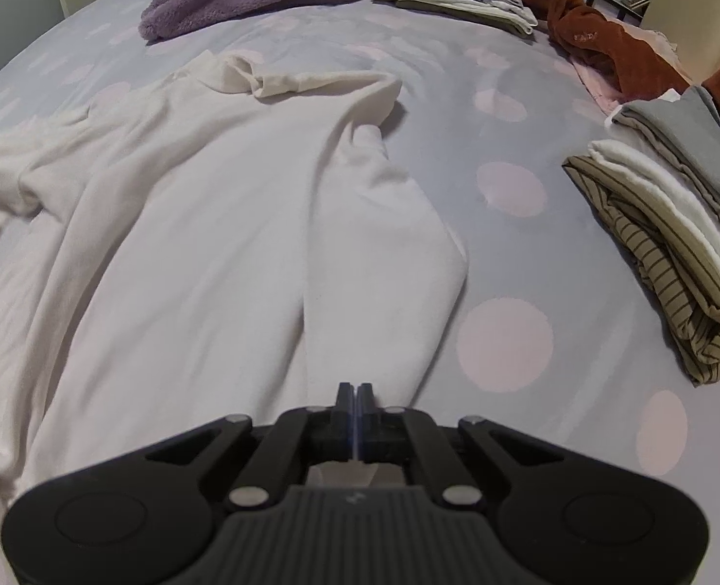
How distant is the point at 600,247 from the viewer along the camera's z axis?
271 millimetres

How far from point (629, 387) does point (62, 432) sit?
39.7 centimetres

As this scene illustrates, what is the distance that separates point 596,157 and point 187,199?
388mm

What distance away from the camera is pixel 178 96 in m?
0.327

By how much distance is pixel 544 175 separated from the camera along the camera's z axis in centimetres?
30.8

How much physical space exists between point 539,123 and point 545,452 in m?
0.409

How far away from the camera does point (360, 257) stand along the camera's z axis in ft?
0.708

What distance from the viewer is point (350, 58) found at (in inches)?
15.00

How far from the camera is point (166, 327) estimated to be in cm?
19.9

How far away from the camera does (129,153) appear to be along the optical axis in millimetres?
274

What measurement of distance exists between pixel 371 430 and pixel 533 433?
152mm

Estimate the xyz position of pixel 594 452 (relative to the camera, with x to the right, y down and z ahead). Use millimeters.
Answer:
(159, 105, 188)

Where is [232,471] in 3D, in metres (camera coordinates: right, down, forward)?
(-0.029, 0.040, 0.071)

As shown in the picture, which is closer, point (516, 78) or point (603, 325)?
point (603, 325)

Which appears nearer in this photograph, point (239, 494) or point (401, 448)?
point (239, 494)

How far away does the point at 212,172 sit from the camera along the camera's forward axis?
26.7 cm

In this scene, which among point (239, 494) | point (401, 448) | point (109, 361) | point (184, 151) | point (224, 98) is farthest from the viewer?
point (224, 98)

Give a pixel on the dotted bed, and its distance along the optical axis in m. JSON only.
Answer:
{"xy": [508, 343], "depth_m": 0.222}
